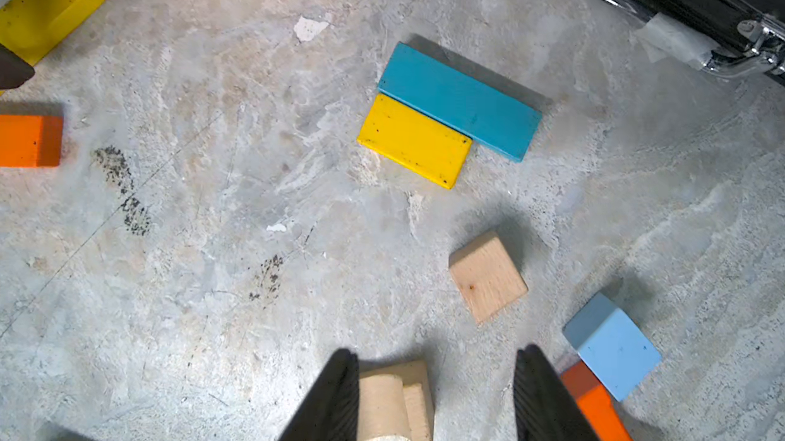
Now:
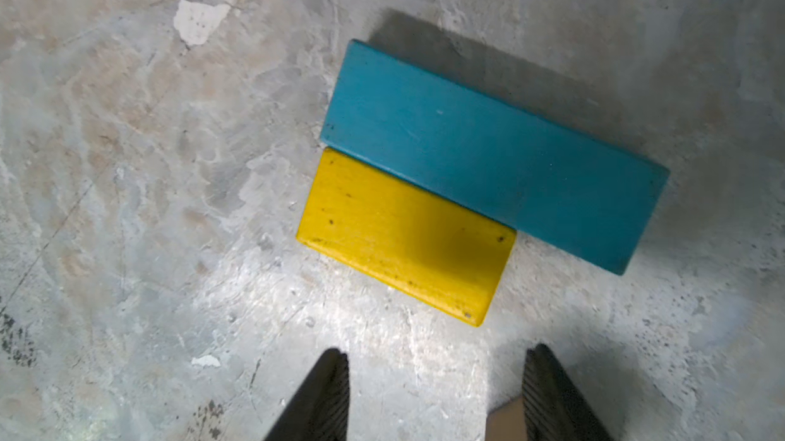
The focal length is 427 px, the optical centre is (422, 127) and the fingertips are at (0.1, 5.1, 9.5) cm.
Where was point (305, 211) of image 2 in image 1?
[363, 125]
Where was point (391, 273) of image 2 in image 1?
[407, 158]
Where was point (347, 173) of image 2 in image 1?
[389, 105]
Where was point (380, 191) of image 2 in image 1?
[405, 115]
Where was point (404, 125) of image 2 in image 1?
[422, 83]
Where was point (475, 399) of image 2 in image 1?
[443, 246]
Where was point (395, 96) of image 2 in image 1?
[419, 69]
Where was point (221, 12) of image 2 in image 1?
[323, 25]
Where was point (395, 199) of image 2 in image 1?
[412, 119]
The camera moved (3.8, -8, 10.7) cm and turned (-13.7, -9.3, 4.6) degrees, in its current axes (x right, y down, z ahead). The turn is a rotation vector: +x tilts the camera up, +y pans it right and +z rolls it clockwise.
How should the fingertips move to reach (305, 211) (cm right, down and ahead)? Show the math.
Match in image 1: (363, 125)
Lens distortion: small
Without the rotation = (363, 125) rotated by (13.7, 9.3, -4.6) degrees = (428, 23)
Parallax in y = 23 − 211 = -188 px
Pixels from centre = 23 − 127 = -104 px
Depth = (focal length × move down − pixels from centre × move ahead) ÷ parallax = (427 × (-8) − (-104) × 10.7) ÷ (-188) = (-3416 − (-1112.8)) ÷ (-188) = -2303.2 ÷ (-188) = 12.3 cm
Right of the camera = (x − centre x) × depth ÷ focal length = (305 − 422) × 12.3 ÷ 427 = -3.4 cm
Down from the camera = (y − centre y) × depth ÷ focal length = (211 − 127) × 12.3 ÷ 427 = 2.4 cm
Offset = (right, down, depth) − fingertips = (-3.4, 2.4, 12.3) − (0.1, 5.1, 9.5) = (-3.5, -2.7, 2.8) cm
Would closing now pinch that exact spot? no
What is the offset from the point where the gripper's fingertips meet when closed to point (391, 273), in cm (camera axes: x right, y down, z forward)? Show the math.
Match in image 1: (407, 158)
Lens distortion: small
Without the rotation = (407, 158) rotated by (13.7, 9.3, -4.6) degrees = (476, 53)
Parallax in y = 53 − 273 = -220 px
Pixels from centre = 53 − 127 = -74 px
Depth = (focal length × move down − pixels from centre × move ahead) ÷ parallax = (427 × (-8) − (-74) × 10.7) ÷ (-220) = (-3416 − (-791.8)) ÷ (-220) = -2624.2 ÷ (-220) = 11.9 cm
Right of the camera ≈ -0.9 cm
Down from the camera ≈ 3.8 cm
Offset = (right, down, depth) − fingertips = (-0.9, 3.8, 11.9) − (0.1, 5.1, 9.5) = (-1.0, -1.3, 2.4) cm
Would closing now pinch that exact spot? no
